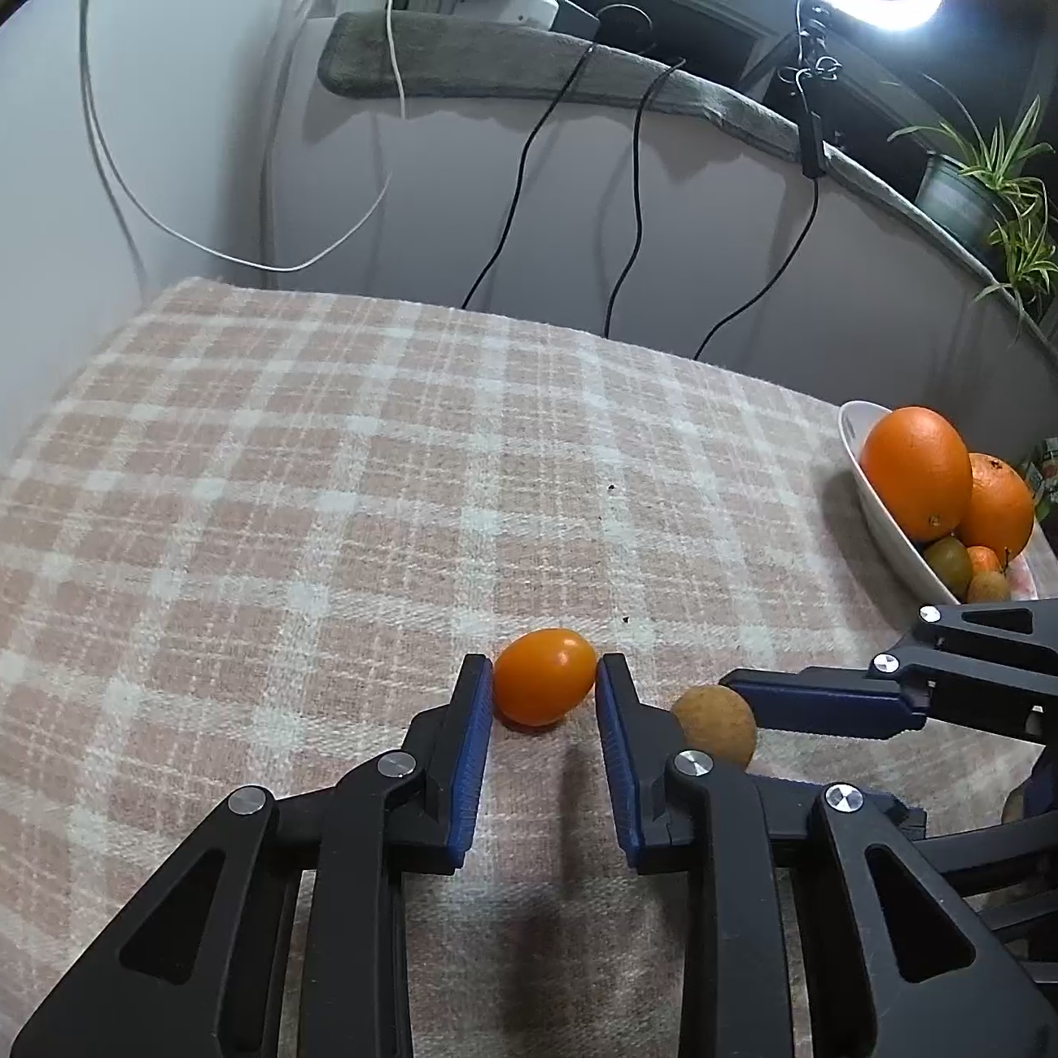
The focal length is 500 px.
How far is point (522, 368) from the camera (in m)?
0.226
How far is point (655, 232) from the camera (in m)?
0.381
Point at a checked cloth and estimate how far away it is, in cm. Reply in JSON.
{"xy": [311, 489], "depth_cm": 15.3}
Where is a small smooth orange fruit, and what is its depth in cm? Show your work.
Location: (543, 688)
Opposite edges: (509, 645), (573, 709)
Span in the image = sqrt((573 - 509)^2 + (709 - 645)^2) = 91 px
Actual span: about 2.2 cm
Depth = focal length * actual span / span in the image = 500 * 2.2 / 91 = 12.1 cm
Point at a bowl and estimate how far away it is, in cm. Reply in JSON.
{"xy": [860, 481], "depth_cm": 19.6}
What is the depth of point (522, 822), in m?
0.106
